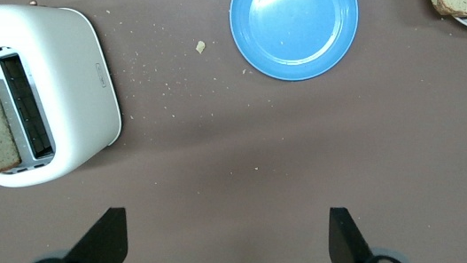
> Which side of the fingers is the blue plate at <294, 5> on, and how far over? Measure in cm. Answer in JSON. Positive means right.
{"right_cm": 7.8}
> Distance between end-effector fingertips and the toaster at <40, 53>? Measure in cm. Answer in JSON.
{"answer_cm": 34.9}
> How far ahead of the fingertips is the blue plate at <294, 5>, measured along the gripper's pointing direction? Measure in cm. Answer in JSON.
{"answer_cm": 39.0}
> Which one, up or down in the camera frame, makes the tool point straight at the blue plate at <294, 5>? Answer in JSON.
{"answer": "up"}
